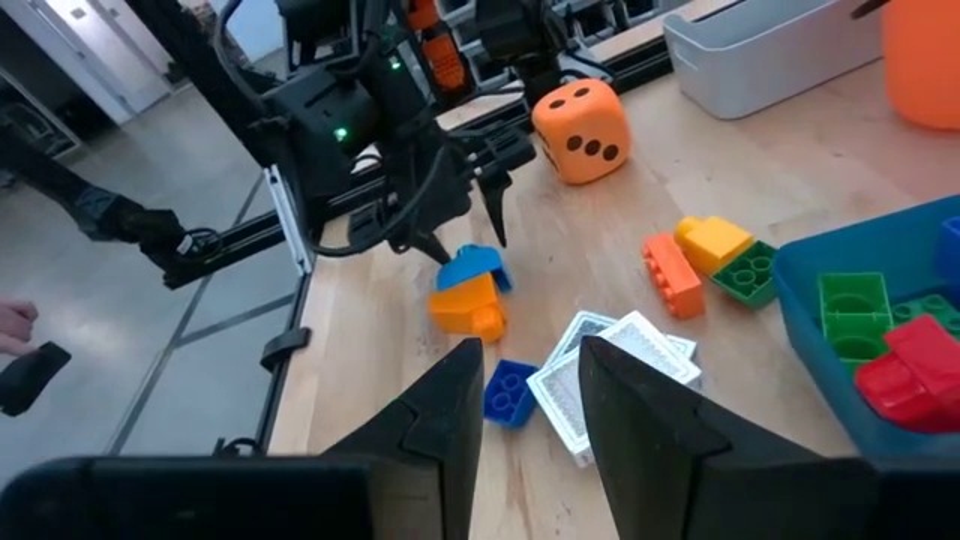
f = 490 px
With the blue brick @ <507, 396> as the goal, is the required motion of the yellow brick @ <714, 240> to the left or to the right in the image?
Left.
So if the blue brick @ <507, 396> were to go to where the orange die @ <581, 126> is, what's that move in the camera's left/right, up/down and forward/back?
Right 7.9cm, up 23.1cm, forward 12.7cm.
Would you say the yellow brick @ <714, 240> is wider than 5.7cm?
No.
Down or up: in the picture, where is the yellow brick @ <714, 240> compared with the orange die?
Down.
